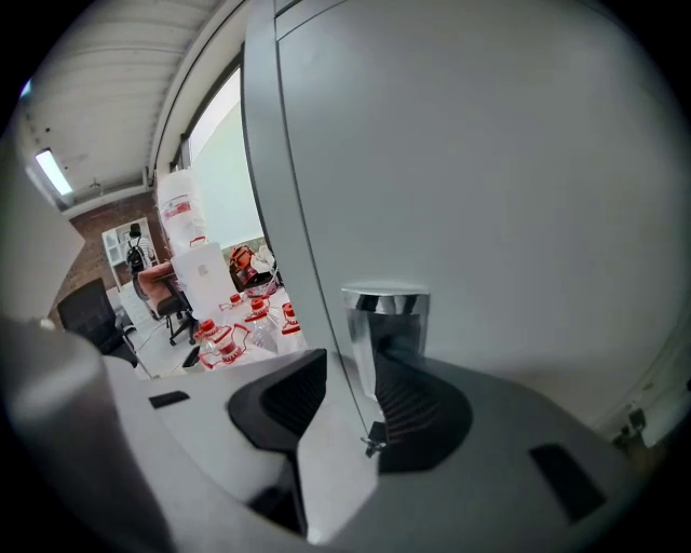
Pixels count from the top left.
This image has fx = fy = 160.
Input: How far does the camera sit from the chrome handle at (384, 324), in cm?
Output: Around 8 cm.
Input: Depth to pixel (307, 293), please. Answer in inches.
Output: Around 4 in.
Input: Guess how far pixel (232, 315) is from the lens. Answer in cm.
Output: Around 73 cm.
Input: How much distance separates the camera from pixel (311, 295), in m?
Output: Around 0.10 m.
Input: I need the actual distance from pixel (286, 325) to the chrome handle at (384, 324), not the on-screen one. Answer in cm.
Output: Around 58 cm.
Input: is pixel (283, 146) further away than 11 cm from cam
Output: Nope.
